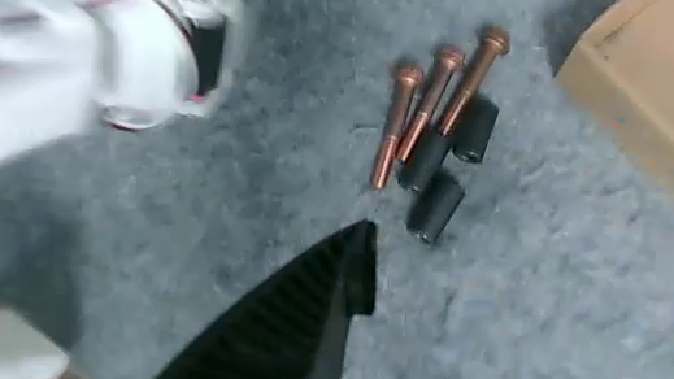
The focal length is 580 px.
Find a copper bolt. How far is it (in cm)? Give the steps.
Pixel: (408, 75)
Edges: (371, 185), (411, 67)
Size in the image = sqrt((411 - 371)**2 + (185 - 67)**2) = 125 px
Actual size ~ 7.1 cm
Distance from the camera = focal length * actual size / size in the image = 580 * 7.1 / 125 = 32.9 cm
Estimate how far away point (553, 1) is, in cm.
36.9
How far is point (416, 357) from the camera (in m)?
0.30
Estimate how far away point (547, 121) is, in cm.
34.2
